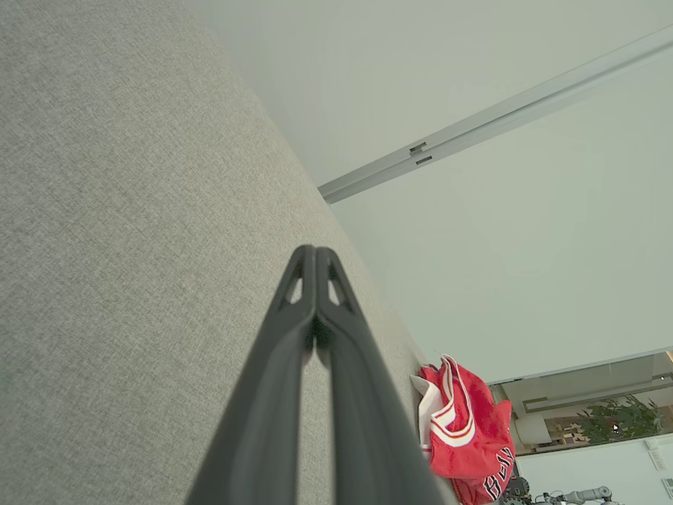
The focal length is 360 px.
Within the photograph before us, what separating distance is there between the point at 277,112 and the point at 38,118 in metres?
0.56

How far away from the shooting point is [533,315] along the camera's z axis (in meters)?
1.09

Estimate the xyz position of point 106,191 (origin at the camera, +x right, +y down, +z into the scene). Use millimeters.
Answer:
(-122, -32, 179)

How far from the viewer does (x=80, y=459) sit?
0.14 metres

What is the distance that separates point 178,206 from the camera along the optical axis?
0.22m

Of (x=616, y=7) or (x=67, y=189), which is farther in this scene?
(x=616, y=7)

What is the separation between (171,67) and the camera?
0.26 metres

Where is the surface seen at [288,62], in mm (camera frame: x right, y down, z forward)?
(-84, -337, 617)

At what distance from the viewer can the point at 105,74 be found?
0.653 feet

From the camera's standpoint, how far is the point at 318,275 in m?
0.09

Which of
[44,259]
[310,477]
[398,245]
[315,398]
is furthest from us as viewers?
[398,245]

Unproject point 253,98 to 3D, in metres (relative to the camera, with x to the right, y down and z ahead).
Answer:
(-0.088, -0.165, 0.372)

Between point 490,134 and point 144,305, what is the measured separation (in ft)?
2.37

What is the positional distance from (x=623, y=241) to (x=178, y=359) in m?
1.06

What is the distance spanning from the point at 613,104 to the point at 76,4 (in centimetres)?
84.4

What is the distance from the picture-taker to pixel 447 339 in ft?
3.85

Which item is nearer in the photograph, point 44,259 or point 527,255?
point 44,259

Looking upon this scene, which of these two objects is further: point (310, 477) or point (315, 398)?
point (315, 398)

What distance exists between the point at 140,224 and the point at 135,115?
2.95 inches

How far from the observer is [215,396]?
0.21m

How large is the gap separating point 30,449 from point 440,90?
72.2cm

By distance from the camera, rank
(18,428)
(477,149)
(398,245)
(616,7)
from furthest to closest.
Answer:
(398,245)
(477,149)
(616,7)
(18,428)

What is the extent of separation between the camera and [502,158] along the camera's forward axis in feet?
2.51
